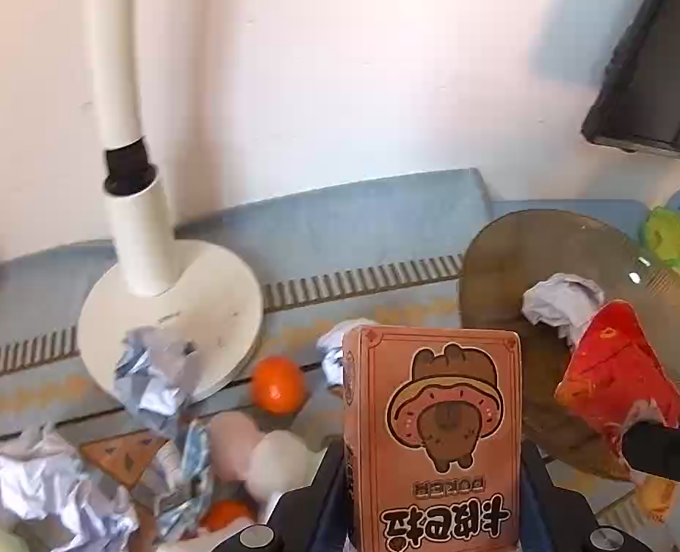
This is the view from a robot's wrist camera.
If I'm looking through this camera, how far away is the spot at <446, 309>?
Somewhere near 39.3 cm.

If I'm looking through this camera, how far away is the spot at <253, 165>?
Somewhere near 39.6 cm.

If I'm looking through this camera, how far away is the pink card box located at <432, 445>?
Somewhere near 9.2 cm.

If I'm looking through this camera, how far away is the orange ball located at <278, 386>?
Somewhere near 29.3 cm.

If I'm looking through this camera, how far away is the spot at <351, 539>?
Somewhere near 9.4 cm.

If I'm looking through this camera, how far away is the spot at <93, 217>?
Somewhere near 37.3 cm.

